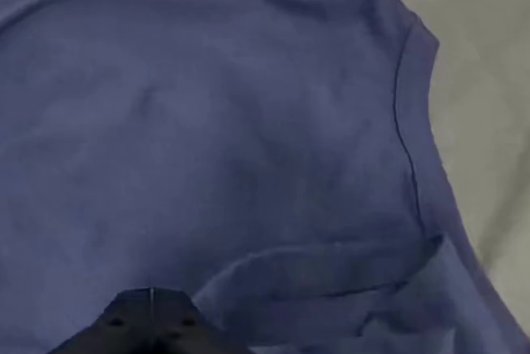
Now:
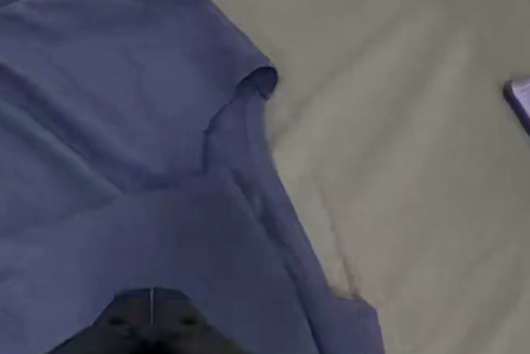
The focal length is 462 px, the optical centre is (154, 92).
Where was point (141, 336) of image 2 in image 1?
on the gripper
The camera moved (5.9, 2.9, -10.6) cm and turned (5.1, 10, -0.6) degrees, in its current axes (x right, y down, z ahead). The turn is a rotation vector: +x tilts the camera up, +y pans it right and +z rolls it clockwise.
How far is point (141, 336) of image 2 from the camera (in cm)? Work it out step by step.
In image 1: it moves with the camera, so can't triangulate
Depth by eye ≈ 8.4 cm
